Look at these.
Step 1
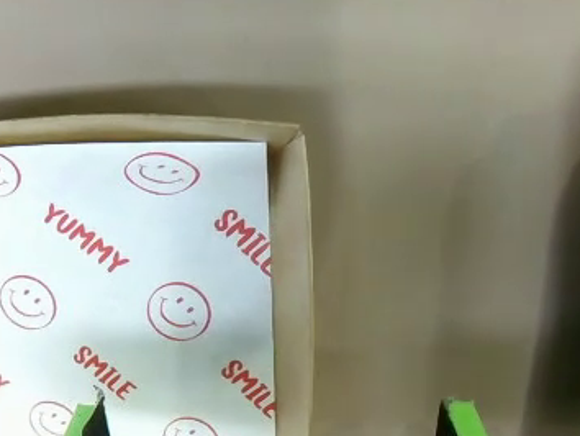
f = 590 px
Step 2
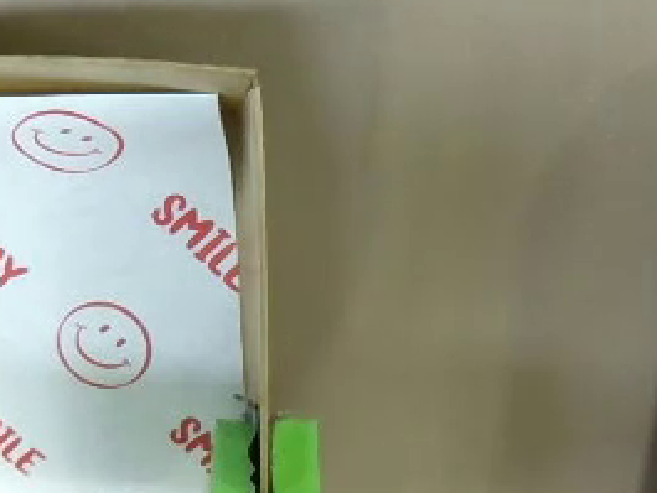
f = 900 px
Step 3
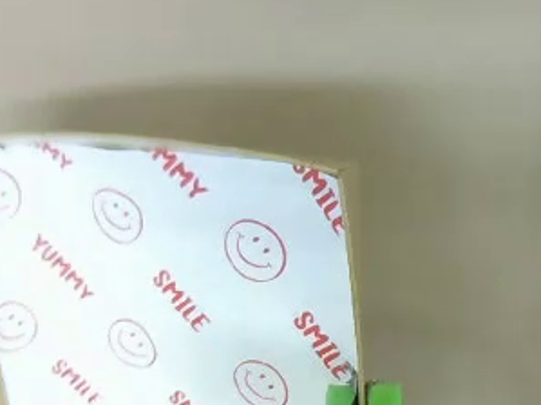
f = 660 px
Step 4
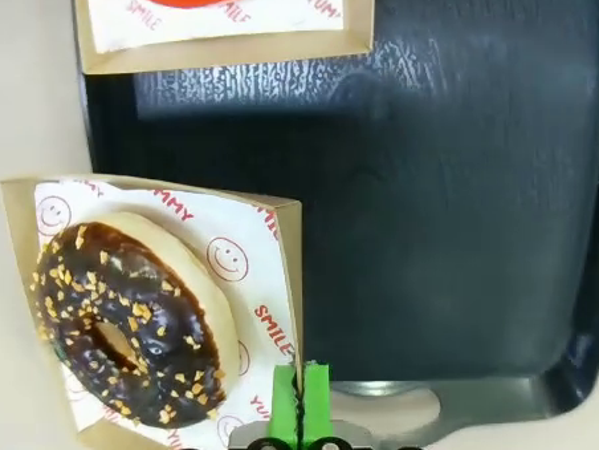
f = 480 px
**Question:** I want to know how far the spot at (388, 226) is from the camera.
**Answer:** 9.8 inches

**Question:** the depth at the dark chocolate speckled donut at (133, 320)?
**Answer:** 5.6 inches

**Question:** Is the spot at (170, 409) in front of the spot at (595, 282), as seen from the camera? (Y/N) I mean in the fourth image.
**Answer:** Y

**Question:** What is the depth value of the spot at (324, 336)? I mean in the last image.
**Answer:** 10.9 inches

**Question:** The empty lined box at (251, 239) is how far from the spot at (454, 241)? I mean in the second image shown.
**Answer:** 1.4 inches

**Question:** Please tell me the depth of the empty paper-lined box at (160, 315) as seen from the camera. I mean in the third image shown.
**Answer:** 6.6 inches

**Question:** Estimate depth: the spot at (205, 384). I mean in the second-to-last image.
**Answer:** 6.8 inches

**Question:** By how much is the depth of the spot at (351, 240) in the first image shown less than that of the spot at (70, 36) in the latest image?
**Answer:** 2.9 inches

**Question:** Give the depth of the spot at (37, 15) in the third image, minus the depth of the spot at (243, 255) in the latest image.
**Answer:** 3.0 inches

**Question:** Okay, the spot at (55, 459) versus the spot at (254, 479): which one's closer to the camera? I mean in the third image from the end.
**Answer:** The spot at (254, 479)

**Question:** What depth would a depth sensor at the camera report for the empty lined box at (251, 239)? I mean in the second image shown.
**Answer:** 5.3 inches

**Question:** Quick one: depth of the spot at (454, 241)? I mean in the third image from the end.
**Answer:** 5.9 inches

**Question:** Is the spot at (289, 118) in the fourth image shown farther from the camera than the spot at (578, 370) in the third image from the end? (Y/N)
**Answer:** Y

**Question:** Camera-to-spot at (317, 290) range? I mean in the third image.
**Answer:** 5.9 inches

